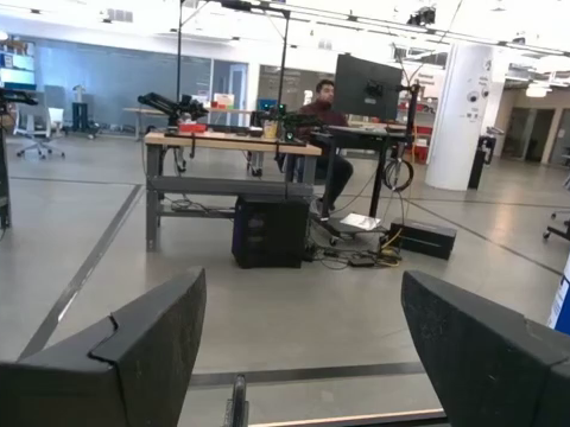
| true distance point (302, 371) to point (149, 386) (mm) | 312 |
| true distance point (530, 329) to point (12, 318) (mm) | 465 |
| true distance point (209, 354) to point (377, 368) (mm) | 161 |
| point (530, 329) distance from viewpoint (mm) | 72 |
